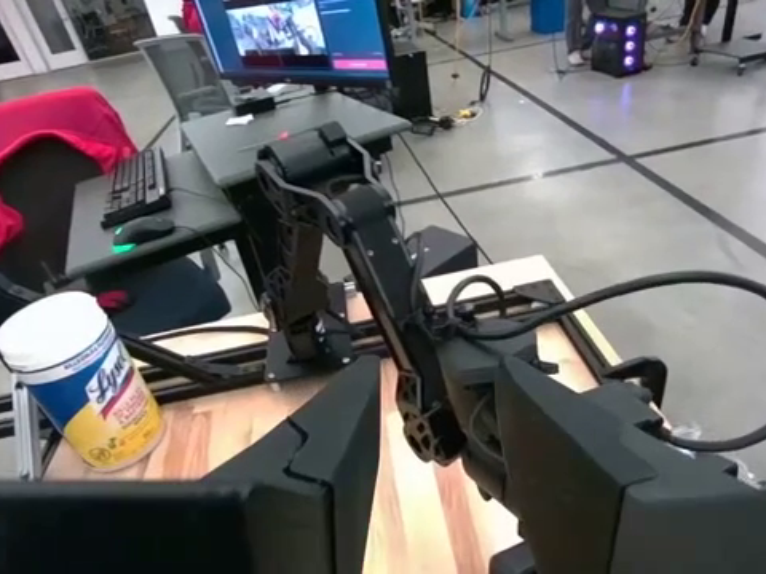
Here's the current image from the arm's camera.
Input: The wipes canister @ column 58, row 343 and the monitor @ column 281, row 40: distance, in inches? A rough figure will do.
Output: 32 inches
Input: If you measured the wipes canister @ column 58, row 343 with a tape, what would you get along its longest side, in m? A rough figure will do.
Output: 0.23 meters
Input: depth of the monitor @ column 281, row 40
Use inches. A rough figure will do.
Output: 44 inches
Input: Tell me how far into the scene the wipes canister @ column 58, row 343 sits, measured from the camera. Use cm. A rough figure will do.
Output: 56 centimeters
